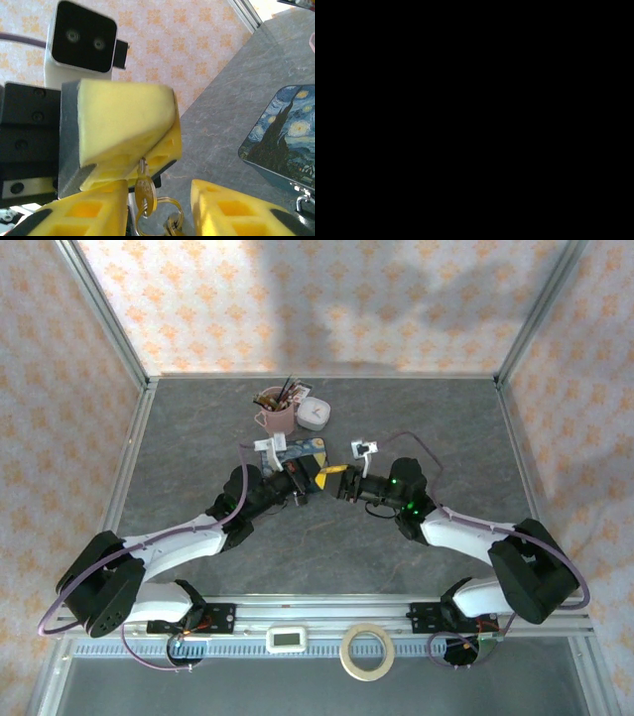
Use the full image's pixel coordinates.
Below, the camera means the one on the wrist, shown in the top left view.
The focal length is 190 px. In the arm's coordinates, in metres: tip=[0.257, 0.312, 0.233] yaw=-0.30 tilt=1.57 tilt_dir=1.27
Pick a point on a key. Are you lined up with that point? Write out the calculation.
Key: pixel (144, 188)
Spot straight below the gripper: (160, 188)
Offset right in the image ≈ 0.000 m
Offset up in the image ≈ -0.005 m
Image right, in the arm's axes = (cos(yaw), sin(yaw)) = (cos(-0.30), sin(-0.30)) = (0.955, -0.296)
Image up, in the arm's axes = (-sin(yaw), cos(yaw)) = (0.296, 0.955)
Move = offset right × image right + offset up × image up = 0.000 × (0.955, -0.296) + (-0.005) × (0.296, 0.955) = (-0.001, -0.005) m
New position = tip + move = (0.257, 0.312) + (-0.001, -0.005) = (0.256, 0.307) m
Distance to move = √((-0.001)² + (-0.005)²) = 0.005 m
Lined up (within 0.02 m)? 0.005 < 0.02, so yes
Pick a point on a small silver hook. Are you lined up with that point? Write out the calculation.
Small silver hook: pixel (301, 199)
Spot straight below the gripper: (160, 188)
Offset right in the image ≈ 0.039 m
Offset up in the image ≈ 0.076 m, ignoring height (the point only appears below the landing spot because of the viewpoint)
Image right, in the arm's axes = (cos(yaw), sin(yaw)) = (cos(-0.30), sin(-0.30)) = (0.955, -0.296)
Image up, in the arm's axes = (-sin(yaw), cos(yaw)) = (0.296, 0.955)
Move = offset right × image right + offset up × image up = 0.039 × (0.955, -0.296) + 0.076 × (0.296, 0.955) = (0.060, 0.061) m
New position = tip + move = (0.257, 0.312) + (0.060, 0.061) = (0.317, 0.373) m
Distance to move = √(0.060² + 0.061²) = 0.086 m
Lined up (within 0.02 m)? 0.086 ≥ 0.02, so no
